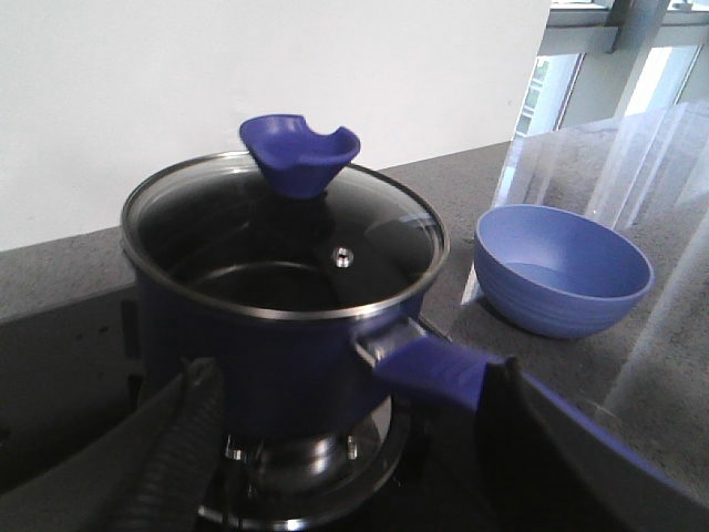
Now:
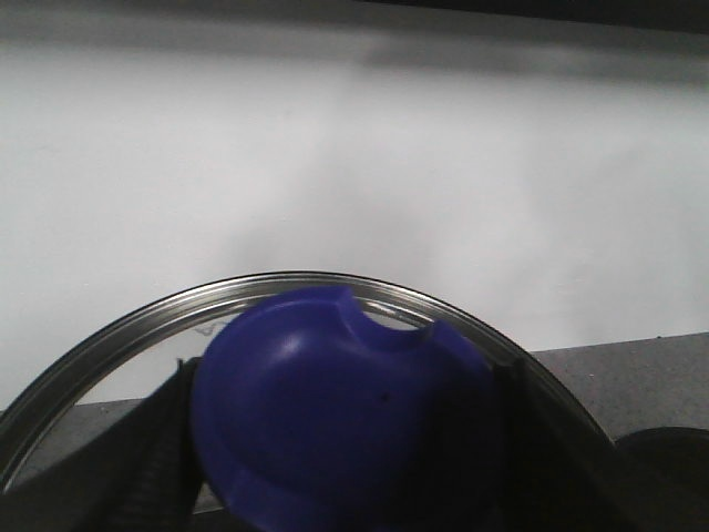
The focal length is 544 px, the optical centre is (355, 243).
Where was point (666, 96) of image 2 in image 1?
out of view
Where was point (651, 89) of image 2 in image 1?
out of view
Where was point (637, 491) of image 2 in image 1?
on the gripper
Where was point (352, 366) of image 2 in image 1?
moved
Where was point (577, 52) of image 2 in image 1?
out of view
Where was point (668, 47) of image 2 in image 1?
out of view
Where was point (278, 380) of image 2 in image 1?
moved
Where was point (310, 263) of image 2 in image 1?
out of view
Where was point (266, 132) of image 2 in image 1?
out of view
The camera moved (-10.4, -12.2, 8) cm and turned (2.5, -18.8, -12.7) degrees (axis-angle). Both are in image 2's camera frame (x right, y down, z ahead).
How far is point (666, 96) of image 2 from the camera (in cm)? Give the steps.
Same point in image 1: out of view, so can't triangulate
Estimated depth: about 38.1 cm
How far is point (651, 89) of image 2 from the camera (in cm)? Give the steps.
Same point in image 1: out of view, so can't triangulate
Estimated depth: about 37.4 cm
